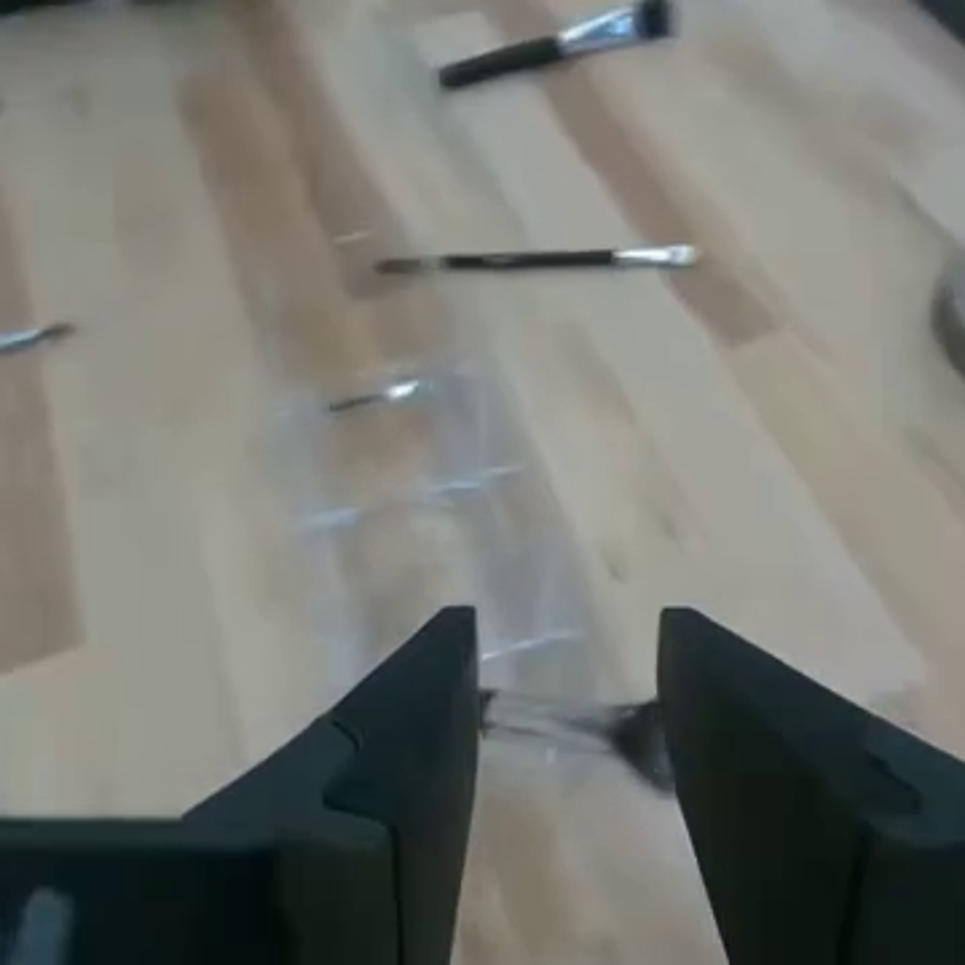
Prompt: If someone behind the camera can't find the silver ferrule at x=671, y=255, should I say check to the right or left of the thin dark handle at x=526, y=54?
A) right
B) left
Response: A

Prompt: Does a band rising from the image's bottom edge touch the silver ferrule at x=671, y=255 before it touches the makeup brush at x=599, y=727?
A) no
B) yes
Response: A

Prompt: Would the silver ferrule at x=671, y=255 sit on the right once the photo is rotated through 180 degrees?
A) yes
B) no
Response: B

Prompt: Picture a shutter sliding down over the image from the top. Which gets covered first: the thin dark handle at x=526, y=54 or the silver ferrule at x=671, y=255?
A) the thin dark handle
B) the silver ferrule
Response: A

